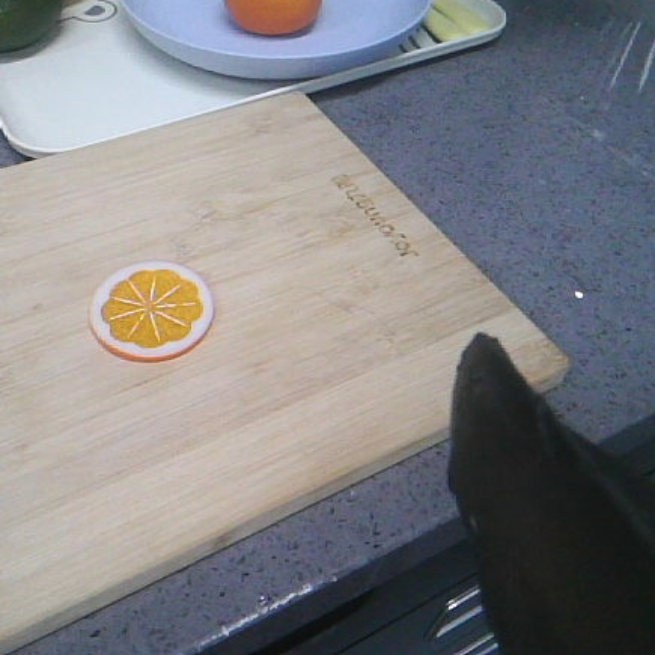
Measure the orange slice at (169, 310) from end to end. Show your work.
Real size ≈ 5.6 cm
Edge pixels: (91, 310), (213, 310)
Size in pixels = 213 - 91 = 122 px
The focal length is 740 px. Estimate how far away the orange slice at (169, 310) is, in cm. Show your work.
Distance = focal length · real size / size in pixels = 740 · 5.6 / 122 = 34.0 cm
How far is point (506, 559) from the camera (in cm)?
9.0
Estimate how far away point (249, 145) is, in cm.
43.3
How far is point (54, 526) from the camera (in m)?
0.274
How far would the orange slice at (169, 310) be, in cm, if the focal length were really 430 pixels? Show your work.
Distance = focal length · real size / size in pixels = 430 · 5.6 / 122 = 19.7 cm
